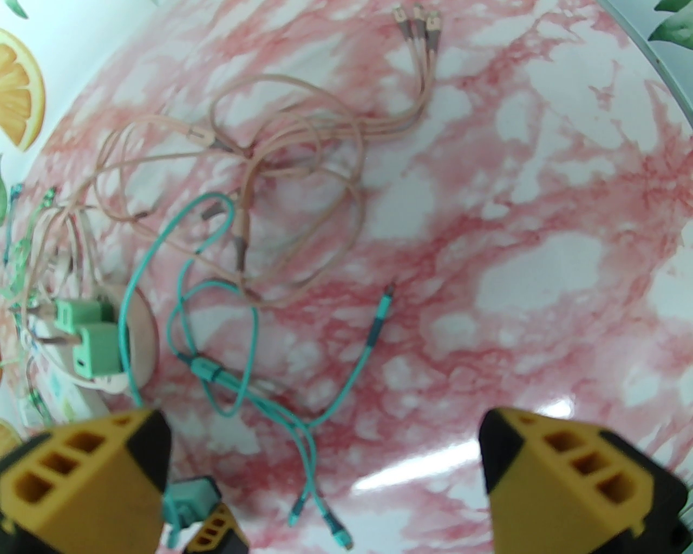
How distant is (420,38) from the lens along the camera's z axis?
206 mm

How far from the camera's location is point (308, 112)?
23.7cm

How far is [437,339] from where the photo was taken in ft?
0.64

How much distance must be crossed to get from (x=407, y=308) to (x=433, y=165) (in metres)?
0.09

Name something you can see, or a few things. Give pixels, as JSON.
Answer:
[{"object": "teal cable", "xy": [242, 378]}]

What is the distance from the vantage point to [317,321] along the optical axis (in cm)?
22.5

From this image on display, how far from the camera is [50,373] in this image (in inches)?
12.88

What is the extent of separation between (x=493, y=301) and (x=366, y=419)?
104 mm

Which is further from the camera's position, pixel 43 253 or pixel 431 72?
pixel 43 253

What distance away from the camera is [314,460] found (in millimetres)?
218

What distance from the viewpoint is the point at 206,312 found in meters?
0.26

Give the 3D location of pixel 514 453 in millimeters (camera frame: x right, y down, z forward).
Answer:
(47, 47, 70)

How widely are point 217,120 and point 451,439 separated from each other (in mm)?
289

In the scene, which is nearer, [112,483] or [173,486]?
[112,483]

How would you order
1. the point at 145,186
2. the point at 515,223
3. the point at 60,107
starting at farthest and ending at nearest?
the point at 60,107
the point at 145,186
the point at 515,223

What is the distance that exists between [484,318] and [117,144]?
15.07 inches

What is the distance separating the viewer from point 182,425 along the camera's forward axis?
26.8 centimetres

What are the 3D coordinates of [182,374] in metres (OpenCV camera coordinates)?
(-0.116, 0.091, 0.268)
